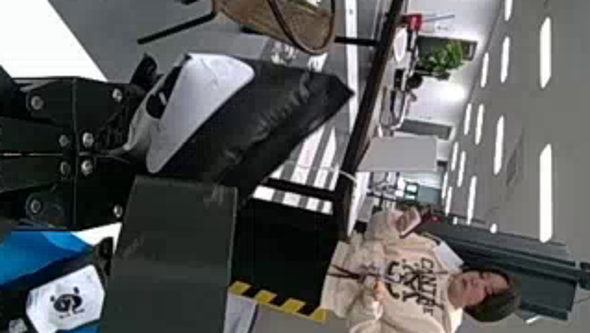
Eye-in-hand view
What depth would a depth sensor at the camera report for the spot at 28,49 (m)? 0.39 m.
What depth would a depth sensor at the camera report for the spot at 185,10 (m)? 1.86 m.
What depth would a depth sensor at the camera report for the spot at 328,28 (m)? 1.56 m.
What depth would a depth sensor at the camera report for the spot at 172,37 (m)? 1.82 m.
What depth would a depth sensor at the camera report for the spot at 74,300 (m)? 0.38 m.
What depth would a depth sensor at the camera report for the spot at 463,54 (m)? 5.24 m.
camera to the spot at 450,78 distance pls
I need it in m. 5.40 m.
Can you measure the spot at 28,49 to the spot at 172,37 (m)? 1.54 m.
